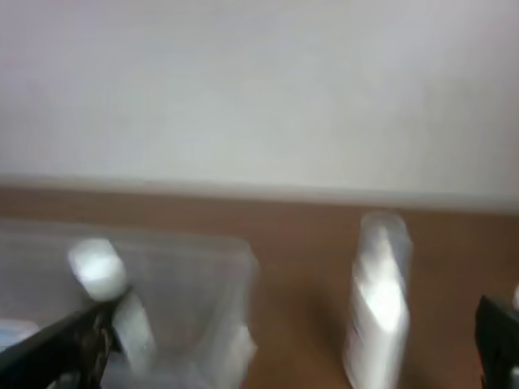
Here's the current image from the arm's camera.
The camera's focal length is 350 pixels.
To extend this photo's scene beyond the white bottle @ (376, 334), continuing away from the gripper, should I add canvas on the right or left edge? -> Right.
Which side edge of the image is the container @ (7, 282) not close to, left or right? -> Right.
